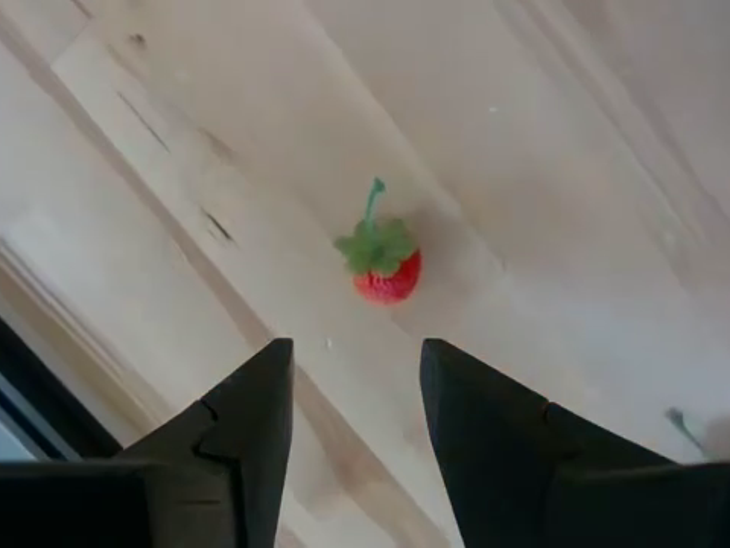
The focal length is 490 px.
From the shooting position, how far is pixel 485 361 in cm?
19.7

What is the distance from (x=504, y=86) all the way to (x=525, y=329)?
88 mm

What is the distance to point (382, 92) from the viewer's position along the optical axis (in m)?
0.172

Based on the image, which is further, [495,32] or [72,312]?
[72,312]

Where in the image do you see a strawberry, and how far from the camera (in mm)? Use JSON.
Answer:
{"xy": [387, 270], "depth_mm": 175}

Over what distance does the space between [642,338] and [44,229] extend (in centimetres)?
23.8

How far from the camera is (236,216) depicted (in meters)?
0.186

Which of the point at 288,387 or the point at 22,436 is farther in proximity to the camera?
the point at 22,436

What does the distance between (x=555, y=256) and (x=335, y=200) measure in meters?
0.083

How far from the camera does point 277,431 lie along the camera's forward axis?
0.272ft

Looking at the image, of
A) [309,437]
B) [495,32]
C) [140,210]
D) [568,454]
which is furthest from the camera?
[309,437]

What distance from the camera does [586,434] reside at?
0.223ft

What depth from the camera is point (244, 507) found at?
62mm

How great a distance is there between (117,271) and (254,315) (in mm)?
60

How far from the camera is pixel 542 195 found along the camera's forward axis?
17.9 cm

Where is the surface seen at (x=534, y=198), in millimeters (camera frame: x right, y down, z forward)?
(59, -27, 179)

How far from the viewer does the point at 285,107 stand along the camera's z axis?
0.571 feet

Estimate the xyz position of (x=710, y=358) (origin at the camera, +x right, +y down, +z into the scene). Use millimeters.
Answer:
(128, 31, 193)
